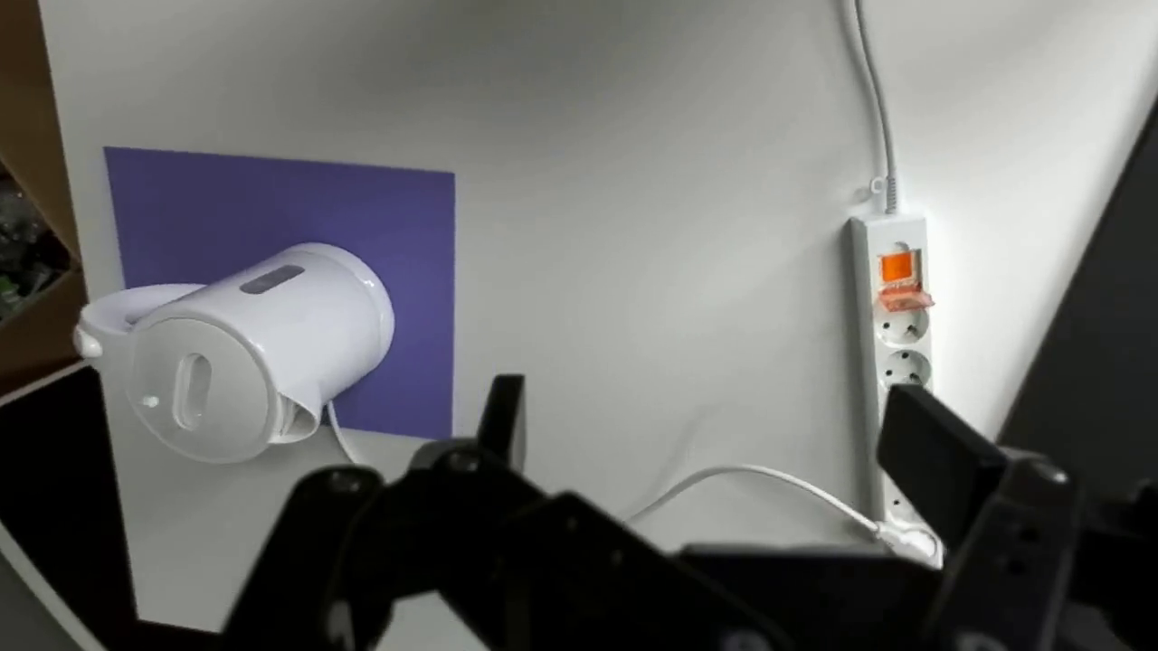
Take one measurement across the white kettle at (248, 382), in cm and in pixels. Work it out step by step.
True size ~ 13.3 cm
Opposite edges: (222, 280), (265, 448)
Apparent size = sqrt((265 - 222)**2 + (448 - 280)**2) = 173 px
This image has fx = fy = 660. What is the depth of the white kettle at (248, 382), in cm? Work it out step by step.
Depth = focal length * true size / apparent size = 660 * 13.3 / 173 = 50.7 cm
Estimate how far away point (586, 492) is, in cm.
66.1
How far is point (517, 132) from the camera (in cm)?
55.7
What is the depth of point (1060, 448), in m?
0.584
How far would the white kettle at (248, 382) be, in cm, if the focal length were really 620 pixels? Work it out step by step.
Depth = focal length * true size / apparent size = 620 * 13.3 / 173 = 47.7 cm
